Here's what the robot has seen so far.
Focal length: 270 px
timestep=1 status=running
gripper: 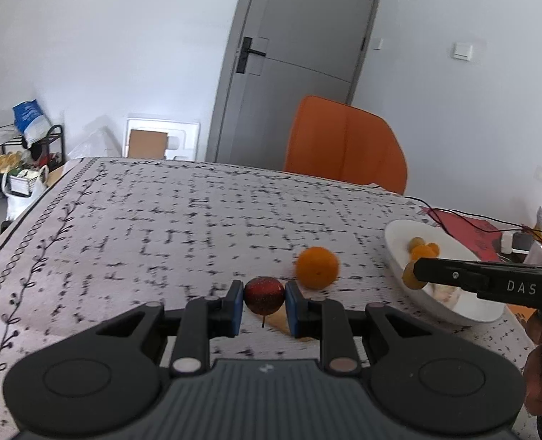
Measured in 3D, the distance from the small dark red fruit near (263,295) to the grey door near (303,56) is 171 centimetres.
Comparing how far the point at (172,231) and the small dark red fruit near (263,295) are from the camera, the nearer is the small dark red fruit near (263,295).
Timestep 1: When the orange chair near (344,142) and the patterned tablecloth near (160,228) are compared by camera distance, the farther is the orange chair.
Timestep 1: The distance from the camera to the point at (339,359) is 6 centimetres.
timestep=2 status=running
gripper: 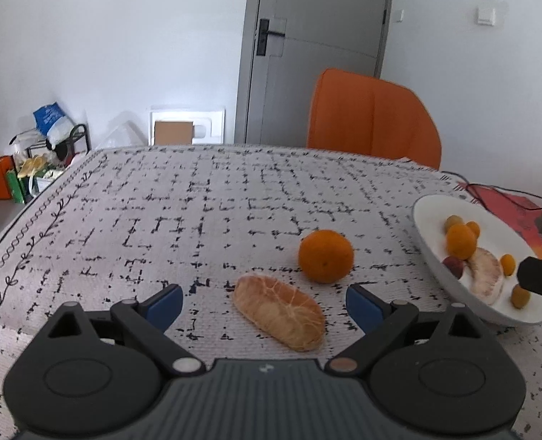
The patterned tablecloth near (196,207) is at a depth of 27 centimetres.
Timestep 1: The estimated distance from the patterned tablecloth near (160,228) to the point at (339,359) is 26 centimetres.
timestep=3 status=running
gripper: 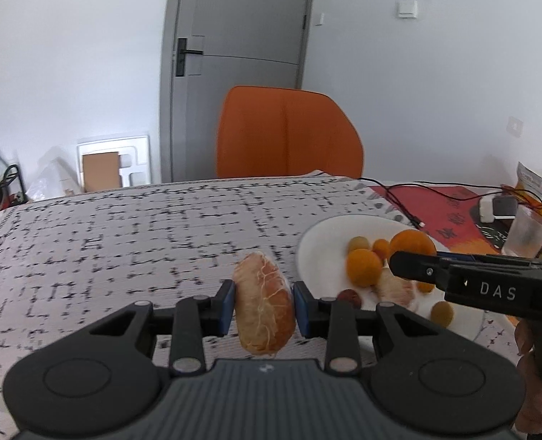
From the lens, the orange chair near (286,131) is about 76 centimetres away.
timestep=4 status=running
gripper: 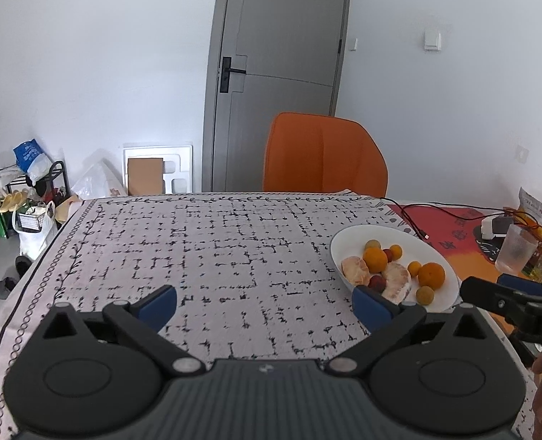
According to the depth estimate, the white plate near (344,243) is 40 centimetres from the camera.
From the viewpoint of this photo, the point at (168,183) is 169 centimetres away.
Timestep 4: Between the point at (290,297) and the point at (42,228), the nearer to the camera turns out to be the point at (290,297).
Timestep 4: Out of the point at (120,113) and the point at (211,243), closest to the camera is the point at (211,243).
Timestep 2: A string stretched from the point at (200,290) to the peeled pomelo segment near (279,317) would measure 6 centimetres.
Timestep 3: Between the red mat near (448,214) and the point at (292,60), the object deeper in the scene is the point at (292,60).
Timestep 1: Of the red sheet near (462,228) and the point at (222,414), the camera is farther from the red sheet near (462,228).
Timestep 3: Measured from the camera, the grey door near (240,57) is 138 centimetres away.
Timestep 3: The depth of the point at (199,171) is 166 centimetres.
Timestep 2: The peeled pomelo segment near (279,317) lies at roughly 16 centimetres from the camera.
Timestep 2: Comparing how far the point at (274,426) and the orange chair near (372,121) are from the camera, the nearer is the point at (274,426).
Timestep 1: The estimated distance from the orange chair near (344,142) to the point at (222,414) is 86 centimetres.
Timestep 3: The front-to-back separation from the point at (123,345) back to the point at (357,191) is 42 centimetres.
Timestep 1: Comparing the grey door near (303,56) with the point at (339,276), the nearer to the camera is the point at (339,276).
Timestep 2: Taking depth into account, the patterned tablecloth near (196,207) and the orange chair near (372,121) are 65 centimetres apart.
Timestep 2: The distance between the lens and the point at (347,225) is 27 centimetres.
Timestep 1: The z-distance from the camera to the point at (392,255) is 27 centimetres.
